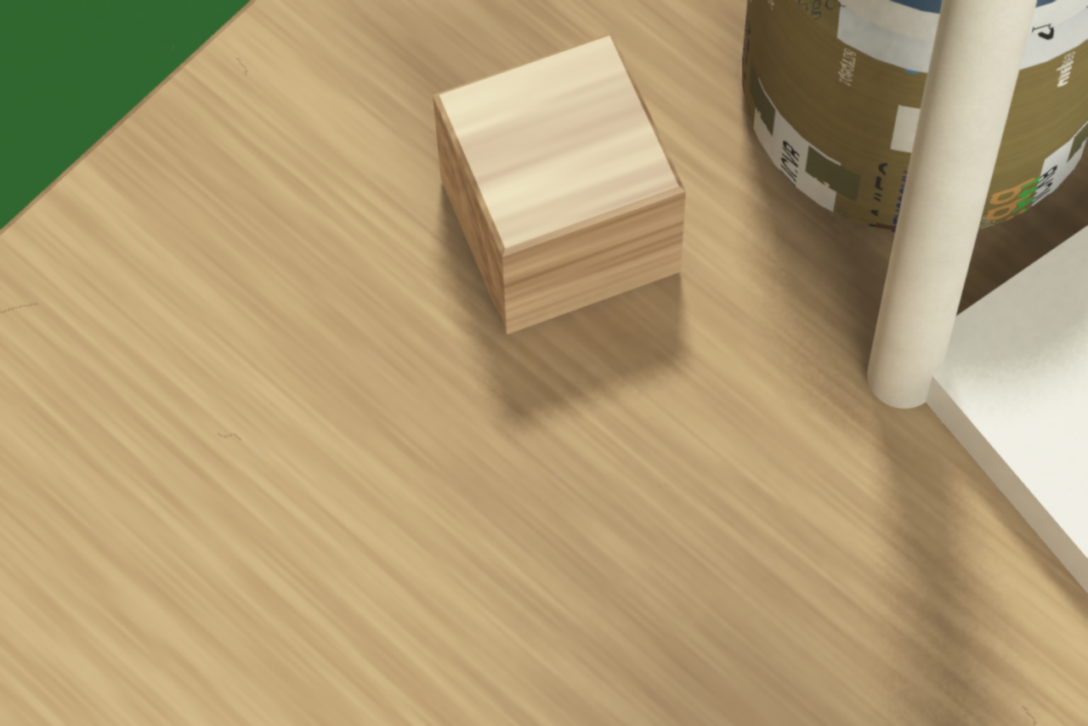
depth to the block at (560, 182): 66.1 centimeters
distance between the spot at pixel (1021, 382) and the block at (560, 182): 10.9 centimeters
measured depth of the spot at pixel (202, 557): 67.3 centimeters
estimated depth of the spot at pixel (895, 46): 62.8 centimeters
the spot at pixel (830, 116) range from camera: 66.1 centimeters
depth at the spot at pixel (881, 130): 65.5 centimeters
